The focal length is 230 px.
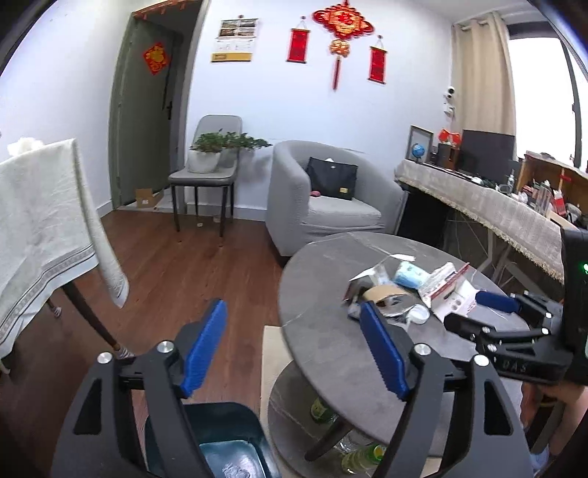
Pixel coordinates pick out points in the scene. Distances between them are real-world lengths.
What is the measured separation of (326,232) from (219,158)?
0.850 m

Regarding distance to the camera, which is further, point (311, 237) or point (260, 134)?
point (260, 134)

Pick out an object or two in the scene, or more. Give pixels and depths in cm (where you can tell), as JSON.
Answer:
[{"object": "dark teal bin", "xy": [221, 441]}, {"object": "round grey table", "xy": [331, 331], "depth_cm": 23.3}, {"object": "cloth-covered table", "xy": [40, 206]}, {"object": "grey armchair", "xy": [323, 199], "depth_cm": 131.4}, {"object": "long cluttered desk", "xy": [496, 206]}, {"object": "plant", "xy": [210, 162], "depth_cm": 128.5}]

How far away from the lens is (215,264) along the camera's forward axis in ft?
3.948

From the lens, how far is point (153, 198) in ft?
5.969

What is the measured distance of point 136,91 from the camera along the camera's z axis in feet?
4.736

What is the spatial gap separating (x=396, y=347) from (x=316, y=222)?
1.045 meters

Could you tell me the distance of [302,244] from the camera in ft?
3.802

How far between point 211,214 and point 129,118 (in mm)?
1381

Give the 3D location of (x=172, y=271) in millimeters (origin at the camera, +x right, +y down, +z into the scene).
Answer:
(-640, 151, 1080)

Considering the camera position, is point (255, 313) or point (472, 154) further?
point (472, 154)

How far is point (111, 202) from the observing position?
65.83 inches

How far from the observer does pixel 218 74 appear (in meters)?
1.281

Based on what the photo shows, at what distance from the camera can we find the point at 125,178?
5.804 ft

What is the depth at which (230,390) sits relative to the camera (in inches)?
23.26

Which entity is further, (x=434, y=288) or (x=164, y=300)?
(x=164, y=300)

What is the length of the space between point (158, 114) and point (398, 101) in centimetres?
241.4

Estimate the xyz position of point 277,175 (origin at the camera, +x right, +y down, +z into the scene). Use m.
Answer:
(-0.078, -0.360, 1.153)
